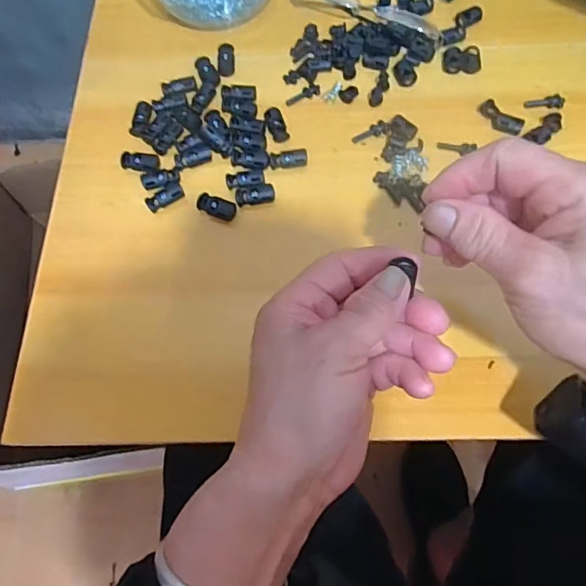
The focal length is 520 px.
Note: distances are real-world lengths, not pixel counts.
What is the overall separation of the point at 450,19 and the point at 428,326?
0.298m

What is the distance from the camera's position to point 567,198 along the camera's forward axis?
0.643 ft

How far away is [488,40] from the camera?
398mm

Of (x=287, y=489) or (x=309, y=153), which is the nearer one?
(x=287, y=489)

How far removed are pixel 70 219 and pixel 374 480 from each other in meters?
0.599

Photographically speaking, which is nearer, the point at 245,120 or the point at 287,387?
the point at 287,387

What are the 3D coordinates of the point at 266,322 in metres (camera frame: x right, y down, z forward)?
(-0.012, 0.014, 0.243)

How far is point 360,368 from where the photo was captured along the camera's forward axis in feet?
0.717

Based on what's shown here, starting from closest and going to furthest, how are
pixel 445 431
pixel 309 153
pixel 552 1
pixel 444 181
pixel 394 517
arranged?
pixel 444 181, pixel 445 431, pixel 309 153, pixel 552 1, pixel 394 517

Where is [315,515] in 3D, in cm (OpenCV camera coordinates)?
(1.0, 9.4, 22.8)

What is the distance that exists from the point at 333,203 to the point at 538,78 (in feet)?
0.640

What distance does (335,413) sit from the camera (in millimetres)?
216

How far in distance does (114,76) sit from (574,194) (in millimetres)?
354

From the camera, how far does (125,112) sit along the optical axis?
0.390m

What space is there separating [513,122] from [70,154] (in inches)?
13.00

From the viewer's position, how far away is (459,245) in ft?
0.727

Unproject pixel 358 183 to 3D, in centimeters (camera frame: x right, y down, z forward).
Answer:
(4.7, -7.9, 36.3)

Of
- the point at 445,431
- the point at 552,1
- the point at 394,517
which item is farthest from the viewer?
the point at 394,517

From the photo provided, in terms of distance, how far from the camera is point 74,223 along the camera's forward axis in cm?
36.9

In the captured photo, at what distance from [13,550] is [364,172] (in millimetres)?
760

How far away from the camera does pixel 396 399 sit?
318 mm

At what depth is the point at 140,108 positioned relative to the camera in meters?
0.389

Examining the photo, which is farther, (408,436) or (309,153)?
(309,153)
